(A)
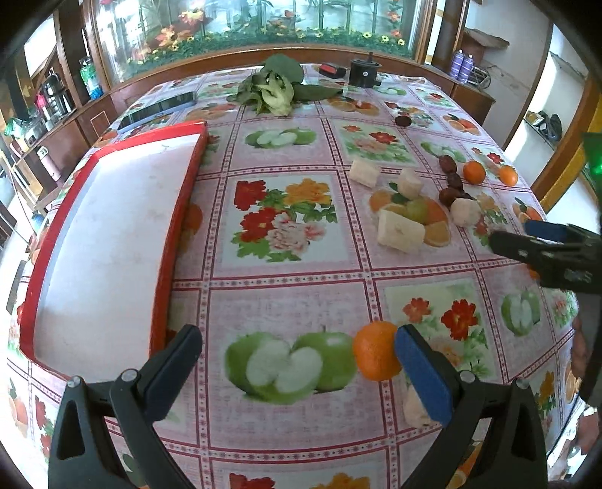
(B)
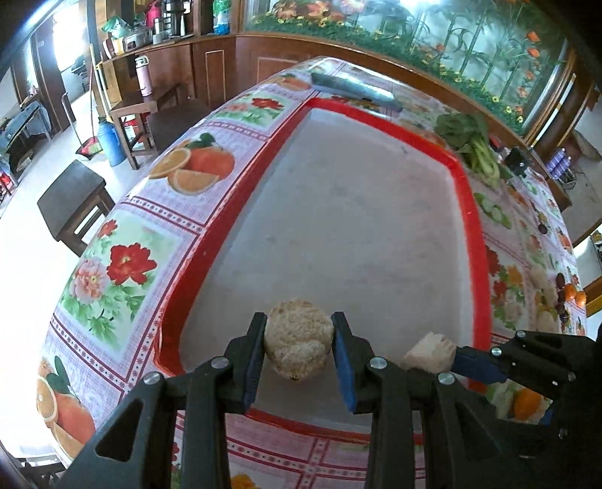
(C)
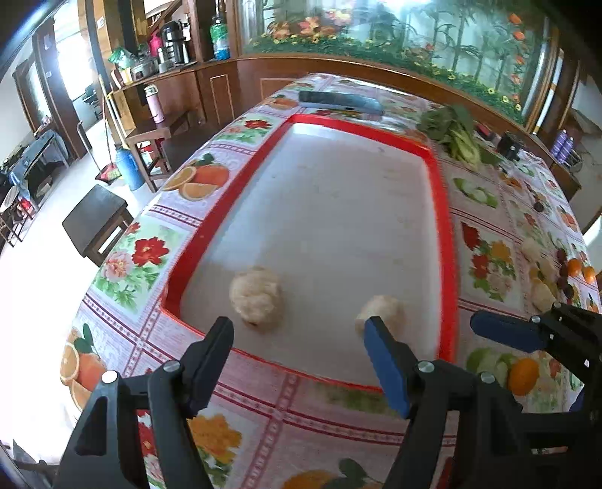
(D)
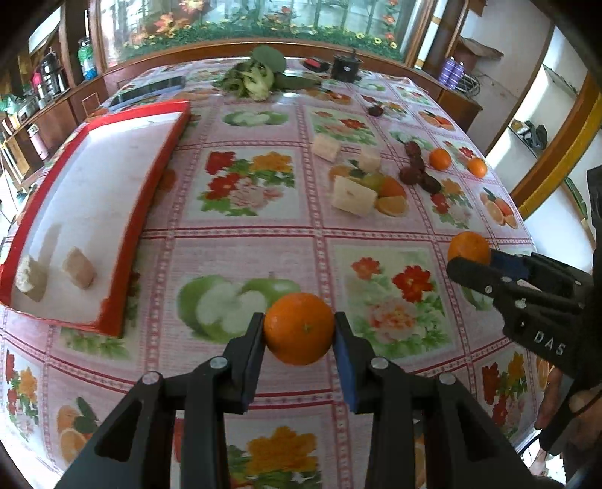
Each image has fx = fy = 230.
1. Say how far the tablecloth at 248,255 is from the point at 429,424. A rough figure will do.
roughly 151 millimetres
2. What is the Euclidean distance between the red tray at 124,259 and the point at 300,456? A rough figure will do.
roughly 172 millimetres
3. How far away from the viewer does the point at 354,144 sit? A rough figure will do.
roughly 258 millimetres
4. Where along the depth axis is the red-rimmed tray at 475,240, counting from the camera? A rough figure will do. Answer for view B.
roughly 168 millimetres
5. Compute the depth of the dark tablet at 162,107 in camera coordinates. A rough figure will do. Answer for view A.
roughly 314 millimetres
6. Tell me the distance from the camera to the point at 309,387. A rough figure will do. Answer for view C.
roughly 139 millimetres
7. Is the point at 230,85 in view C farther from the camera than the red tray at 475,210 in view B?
yes
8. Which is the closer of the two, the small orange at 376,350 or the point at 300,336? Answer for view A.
the small orange at 376,350
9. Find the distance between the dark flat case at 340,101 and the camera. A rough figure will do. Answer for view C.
roughly 360 millimetres
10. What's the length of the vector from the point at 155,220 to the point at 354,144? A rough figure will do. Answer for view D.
roughly 239 millimetres
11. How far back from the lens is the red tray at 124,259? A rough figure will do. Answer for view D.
roughly 128 millimetres
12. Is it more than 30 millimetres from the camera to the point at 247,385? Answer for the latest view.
yes
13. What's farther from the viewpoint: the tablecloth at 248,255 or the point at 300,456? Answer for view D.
the tablecloth at 248,255
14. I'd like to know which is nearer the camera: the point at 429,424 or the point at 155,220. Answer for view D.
the point at 429,424
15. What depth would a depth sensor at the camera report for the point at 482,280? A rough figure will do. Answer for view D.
roughly 110 millimetres
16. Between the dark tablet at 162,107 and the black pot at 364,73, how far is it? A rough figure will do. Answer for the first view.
roughly 410 millimetres
